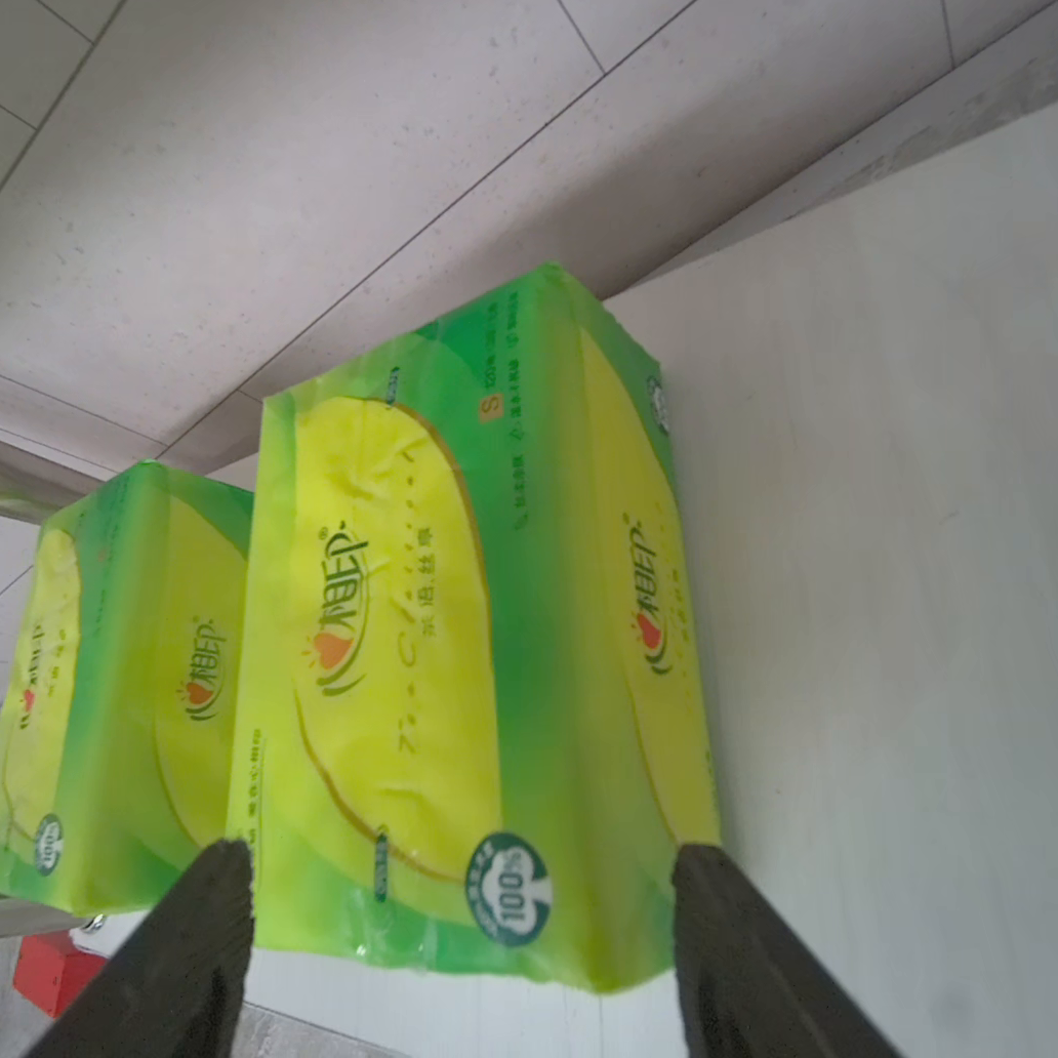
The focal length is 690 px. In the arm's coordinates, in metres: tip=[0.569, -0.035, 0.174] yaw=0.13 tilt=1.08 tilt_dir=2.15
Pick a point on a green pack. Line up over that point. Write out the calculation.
Green pack: pixel (440, 639)
Spot straight below the gripper: (553, 868)
Gap right in the image ≈ -0.021 m
Gap up in the image ≈ 0.036 m
Image right, in the arm's axes = (cos(yaw), sin(yaw)) = (cos(0.13), sin(0.13)) = (0.992, 0.130)
Image up, in the arm's axes = (-sin(yaw), cos(yaw)) = (-0.130, 0.992)
Move = gap right × image right + gap up × image up = -0.021 × (0.992, 0.130) + 0.036 × (-0.130, 0.992) = (-0.026, 0.033) m
New position = tip + move = (0.569, -0.035) + (-0.026, 0.033) = (0.543, -0.002) m
Length of the move = √((-0.026)² + 0.033²) = 0.042 m
Already lined up (within 0.02 m)? 0.042 ≥ 0.02, so no
